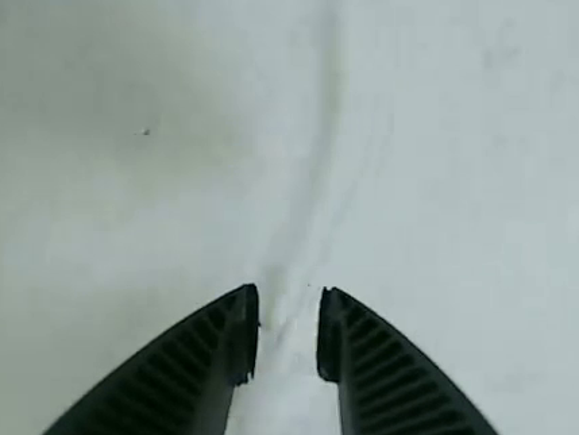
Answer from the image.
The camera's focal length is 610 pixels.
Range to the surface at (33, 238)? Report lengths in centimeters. It's 16.9 cm away.
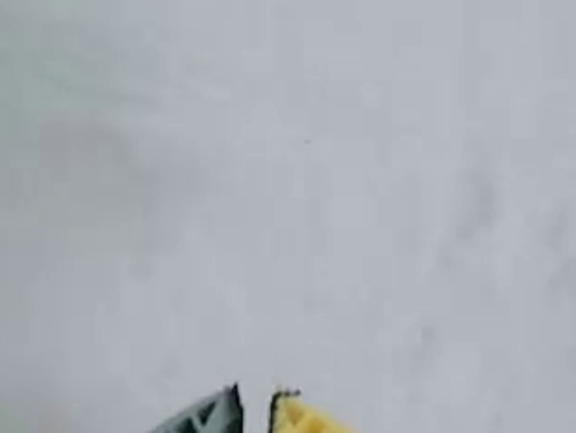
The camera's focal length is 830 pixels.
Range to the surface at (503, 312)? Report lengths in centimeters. It's 19.6 cm away.
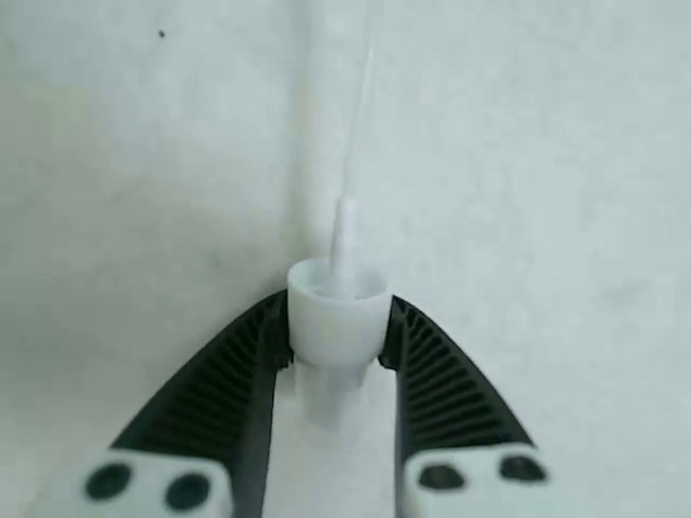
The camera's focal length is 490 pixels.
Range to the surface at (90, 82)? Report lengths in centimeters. It's 10.8 cm away.
